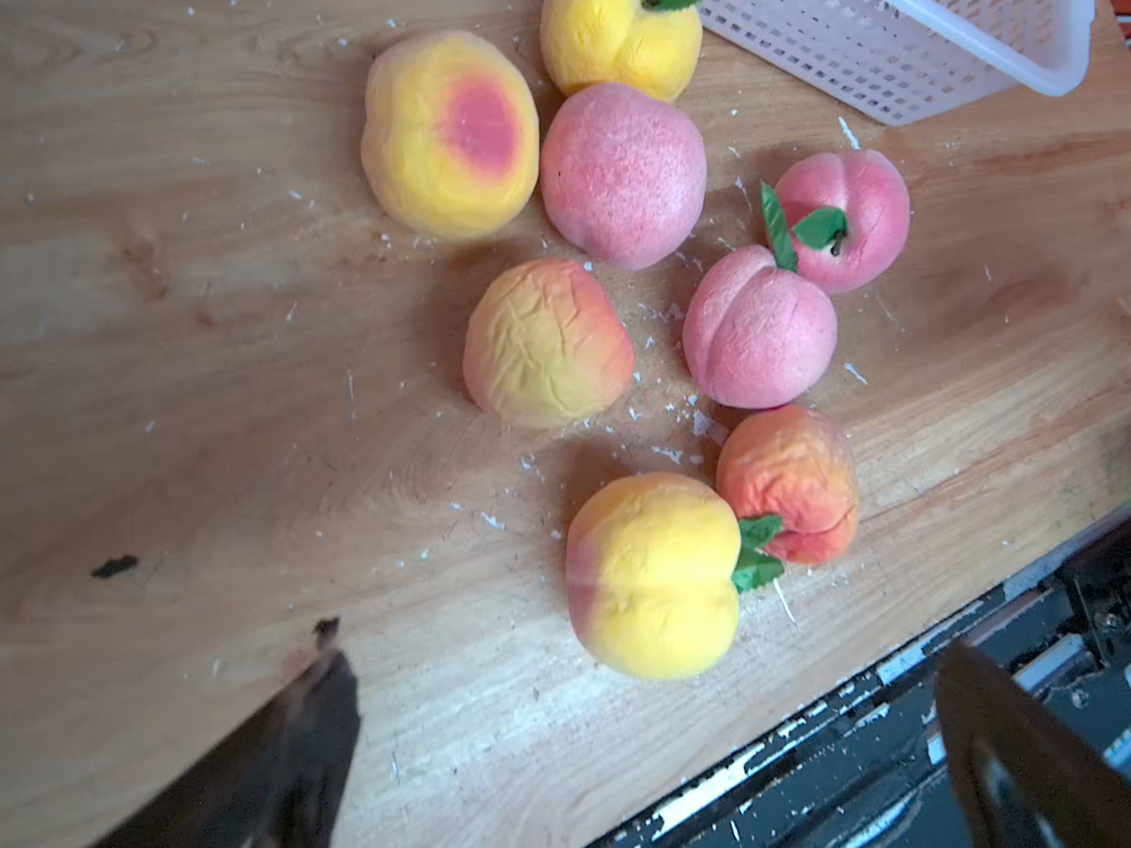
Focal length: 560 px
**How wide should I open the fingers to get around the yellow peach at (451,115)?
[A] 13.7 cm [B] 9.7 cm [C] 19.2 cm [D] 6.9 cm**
D

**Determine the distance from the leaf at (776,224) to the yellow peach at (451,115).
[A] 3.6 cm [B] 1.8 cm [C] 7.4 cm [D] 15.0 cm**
D

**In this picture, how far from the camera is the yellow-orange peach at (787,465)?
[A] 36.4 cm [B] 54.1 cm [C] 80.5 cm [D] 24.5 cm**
D

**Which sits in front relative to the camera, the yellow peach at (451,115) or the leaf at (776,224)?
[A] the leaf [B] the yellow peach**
B

